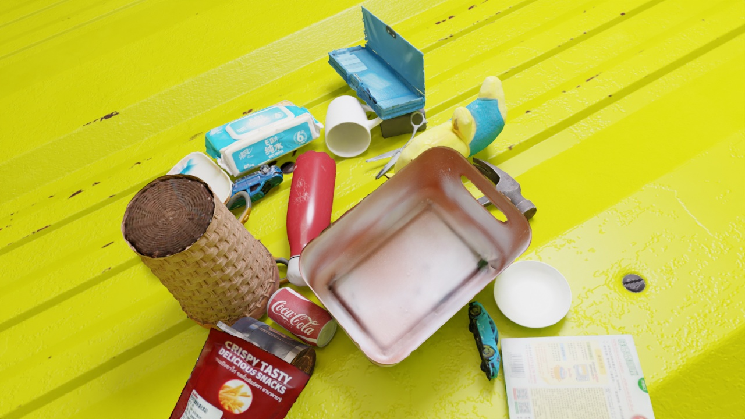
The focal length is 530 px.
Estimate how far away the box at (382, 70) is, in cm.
95.9
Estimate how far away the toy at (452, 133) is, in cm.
86.9
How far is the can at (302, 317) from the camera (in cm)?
77.0
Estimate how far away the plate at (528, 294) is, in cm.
75.0
